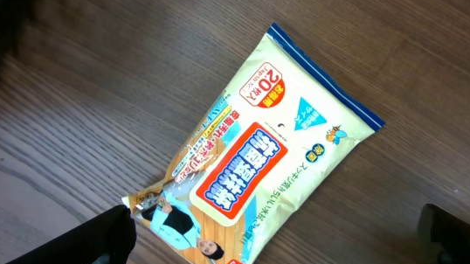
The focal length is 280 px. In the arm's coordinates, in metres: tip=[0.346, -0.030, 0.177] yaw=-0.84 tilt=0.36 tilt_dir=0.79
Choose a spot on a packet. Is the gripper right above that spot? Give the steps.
Packet: at (285, 124)
Going straight down, the gripper lands at: (277, 140)
Offset right in the image ≈ 0.008 m
Offset up in the image ≈ 0.015 m
Image right, in the arm's axes = (cos(yaw), sin(yaw)) = (cos(-0.84), sin(-0.84)) = (0.667, -0.745)
Image up, in the arm's axes = (-sin(yaw), cos(yaw)) = (0.745, 0.667)
Move = offset right × image right + offset up × image up = 0.008 × (0.667, -0.745) + 0.015 × (0.745, 0.667) = (0.017, 0.004) m
New position = tip + move = (0.346, -0.030) + (0.017, 0.004) = (0.363, -0.026) m
Length of the move = √(0.017² + 0.004²) = 0.017 m
Lined up (within 0.02 m)? 0.017 < 0.02, so yes
